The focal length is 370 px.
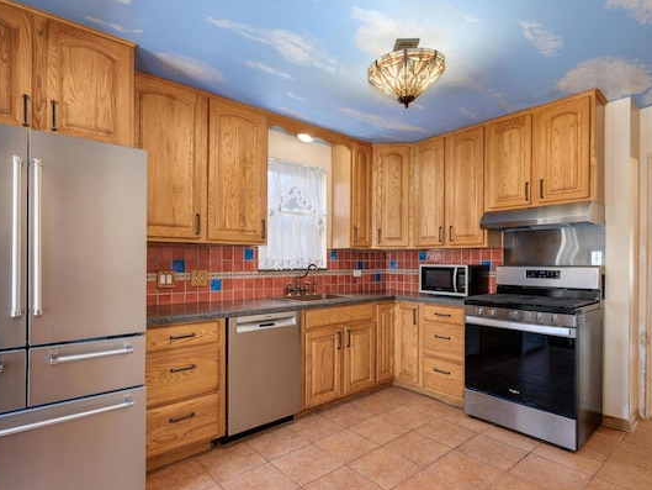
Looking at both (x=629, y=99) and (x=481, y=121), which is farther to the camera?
(x=481, y=121)

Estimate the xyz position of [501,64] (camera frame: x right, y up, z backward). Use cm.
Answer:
(104, 106, -225)

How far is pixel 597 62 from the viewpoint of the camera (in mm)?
2239

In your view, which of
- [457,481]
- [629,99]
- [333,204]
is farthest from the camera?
[333,204]

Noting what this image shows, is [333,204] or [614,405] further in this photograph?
[333,204]

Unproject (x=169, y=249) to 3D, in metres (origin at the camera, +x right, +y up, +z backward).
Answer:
(-1.15, -0.04, -2.70)

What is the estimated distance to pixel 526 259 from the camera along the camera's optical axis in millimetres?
3230

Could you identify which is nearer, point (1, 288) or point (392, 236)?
point (1, 288)

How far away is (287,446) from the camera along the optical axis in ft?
7.99

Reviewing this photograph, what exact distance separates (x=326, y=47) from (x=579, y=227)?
238 cm

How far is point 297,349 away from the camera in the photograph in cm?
277

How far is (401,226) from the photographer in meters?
3.76

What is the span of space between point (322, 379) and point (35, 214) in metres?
2.20

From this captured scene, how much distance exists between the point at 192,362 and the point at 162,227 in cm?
88

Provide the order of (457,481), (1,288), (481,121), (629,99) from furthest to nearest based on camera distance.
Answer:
(481,121) → (629,99) → (457,481) → (1,288)

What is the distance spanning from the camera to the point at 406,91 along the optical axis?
1.87 m

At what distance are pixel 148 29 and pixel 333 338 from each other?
2.38m

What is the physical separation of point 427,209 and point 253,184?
172cm

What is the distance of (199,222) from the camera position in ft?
8.43

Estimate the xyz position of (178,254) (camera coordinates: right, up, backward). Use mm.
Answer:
(-1106, -76, -2752)

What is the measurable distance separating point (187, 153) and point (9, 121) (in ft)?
3.20

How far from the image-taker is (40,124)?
1.76 meters

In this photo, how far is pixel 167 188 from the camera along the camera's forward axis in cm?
241
